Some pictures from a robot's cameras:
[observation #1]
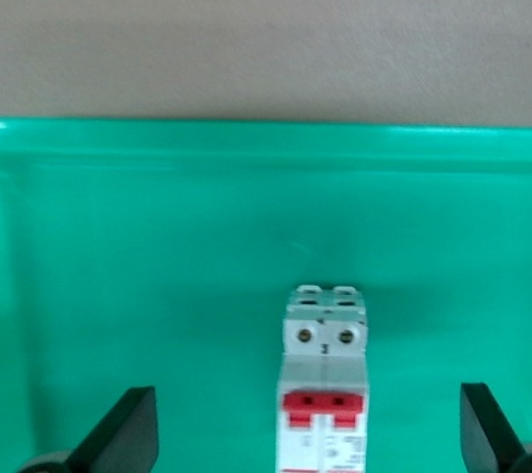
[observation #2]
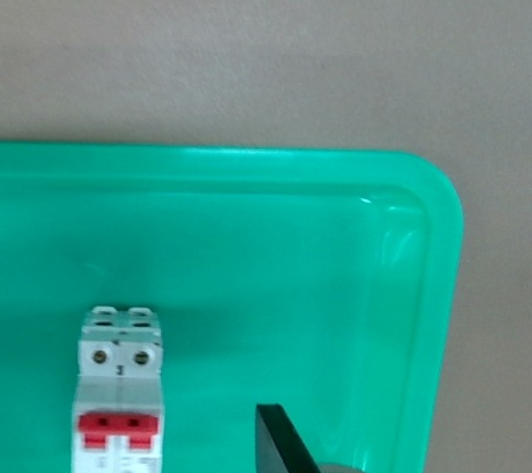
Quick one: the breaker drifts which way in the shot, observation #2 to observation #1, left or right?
right

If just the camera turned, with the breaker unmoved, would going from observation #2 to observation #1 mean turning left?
yes

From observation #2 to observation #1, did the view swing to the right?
no

